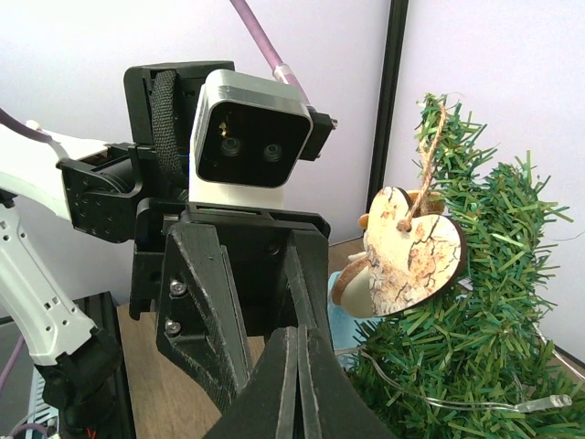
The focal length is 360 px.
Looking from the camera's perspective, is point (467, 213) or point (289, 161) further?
point (467, 213)

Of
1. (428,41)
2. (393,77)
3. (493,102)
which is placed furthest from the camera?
(393,77)

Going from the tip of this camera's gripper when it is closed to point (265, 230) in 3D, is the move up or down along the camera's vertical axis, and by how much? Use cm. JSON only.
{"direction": "up", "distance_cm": 2.9}

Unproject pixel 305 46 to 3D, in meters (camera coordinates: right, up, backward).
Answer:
(0.033, 0.377, -0.772)

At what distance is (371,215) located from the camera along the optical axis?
0.232 m

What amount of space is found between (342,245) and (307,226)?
2.641 ft

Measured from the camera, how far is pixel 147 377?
588mm

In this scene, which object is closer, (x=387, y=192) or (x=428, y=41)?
(x=387, y=192)

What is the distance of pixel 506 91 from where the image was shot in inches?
26.13

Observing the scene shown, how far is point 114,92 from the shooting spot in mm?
633

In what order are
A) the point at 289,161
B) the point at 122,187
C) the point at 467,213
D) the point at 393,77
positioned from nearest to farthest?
the point at 289,161
the point at 467,213
the point at 122,187
the point at 393,77

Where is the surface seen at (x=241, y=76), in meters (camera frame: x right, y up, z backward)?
(-0.020, 0.058, -0.143)

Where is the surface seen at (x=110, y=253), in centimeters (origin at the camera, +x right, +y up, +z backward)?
(-38.2, -7.2, -75.0)

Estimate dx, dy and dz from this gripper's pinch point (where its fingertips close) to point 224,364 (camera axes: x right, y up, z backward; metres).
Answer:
(-0.024, -0.015, -0.026)

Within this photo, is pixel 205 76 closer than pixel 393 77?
Yes

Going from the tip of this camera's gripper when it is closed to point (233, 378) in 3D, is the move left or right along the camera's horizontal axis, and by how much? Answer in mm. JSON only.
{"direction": "left", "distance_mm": 20}

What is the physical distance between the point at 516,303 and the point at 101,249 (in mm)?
751

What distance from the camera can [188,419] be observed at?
0.524m

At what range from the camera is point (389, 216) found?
216 millimetres

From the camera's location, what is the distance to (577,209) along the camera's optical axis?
60.3cm

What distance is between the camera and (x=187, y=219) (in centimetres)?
15.9

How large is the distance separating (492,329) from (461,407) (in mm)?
50

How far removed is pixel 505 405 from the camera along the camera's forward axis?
0.173 m

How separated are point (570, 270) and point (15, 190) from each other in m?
0.821

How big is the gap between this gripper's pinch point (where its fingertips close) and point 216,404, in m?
0.053

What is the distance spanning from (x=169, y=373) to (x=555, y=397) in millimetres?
571

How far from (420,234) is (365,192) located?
86.9 cm
